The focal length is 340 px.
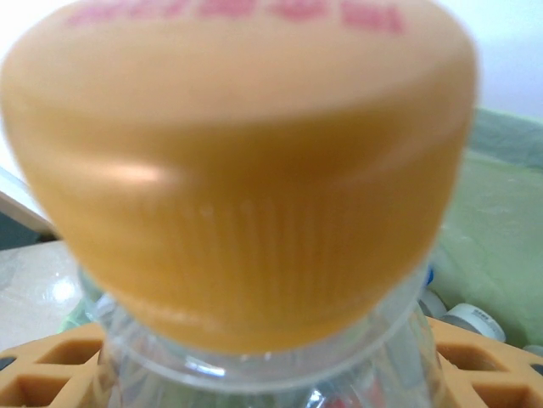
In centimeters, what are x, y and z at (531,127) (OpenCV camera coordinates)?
(11.3, -3.2, 14.2)

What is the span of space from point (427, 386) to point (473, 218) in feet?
0.522

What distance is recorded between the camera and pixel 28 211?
648mm

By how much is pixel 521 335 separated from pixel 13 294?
0.790 meters

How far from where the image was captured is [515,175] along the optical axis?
15.6 centimetres

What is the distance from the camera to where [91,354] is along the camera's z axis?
71 millimetres

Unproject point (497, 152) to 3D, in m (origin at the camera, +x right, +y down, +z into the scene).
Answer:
(0.107, -0.023, 0.156)

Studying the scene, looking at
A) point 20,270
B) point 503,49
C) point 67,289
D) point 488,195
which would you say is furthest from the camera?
point 20,270

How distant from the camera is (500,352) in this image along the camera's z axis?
6.6 centimetres

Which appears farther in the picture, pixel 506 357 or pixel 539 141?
pixel 539 141

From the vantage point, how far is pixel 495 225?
18.6 centimetres

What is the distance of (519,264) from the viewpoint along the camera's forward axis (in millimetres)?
194

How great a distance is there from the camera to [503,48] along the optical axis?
1.135 ft

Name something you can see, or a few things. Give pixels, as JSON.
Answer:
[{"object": "clear plastic bottle", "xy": [254, 170]}]

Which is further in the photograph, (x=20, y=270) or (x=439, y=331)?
(x=20, y=270)

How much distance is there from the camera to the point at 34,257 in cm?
68.2

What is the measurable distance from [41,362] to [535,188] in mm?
194

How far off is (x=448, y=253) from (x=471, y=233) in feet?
0.112
